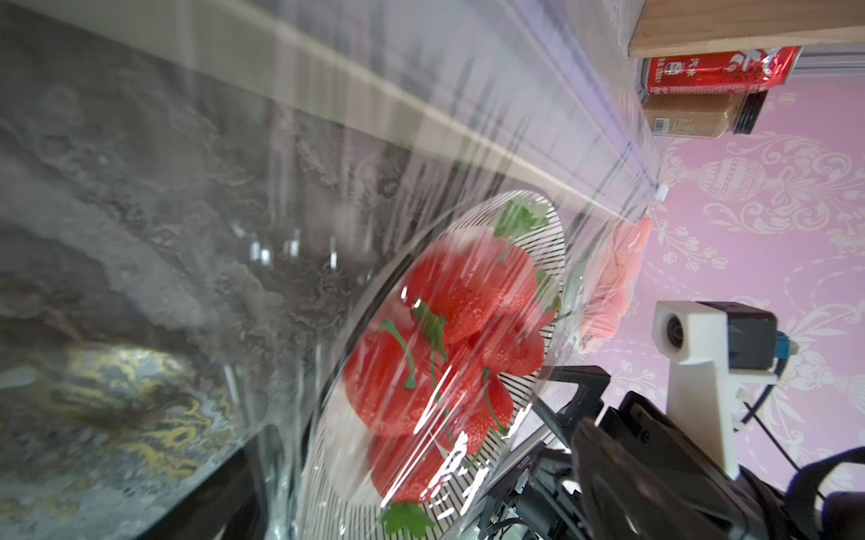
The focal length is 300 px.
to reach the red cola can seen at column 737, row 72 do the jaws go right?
yes
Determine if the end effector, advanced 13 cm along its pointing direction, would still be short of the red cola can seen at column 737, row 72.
yes
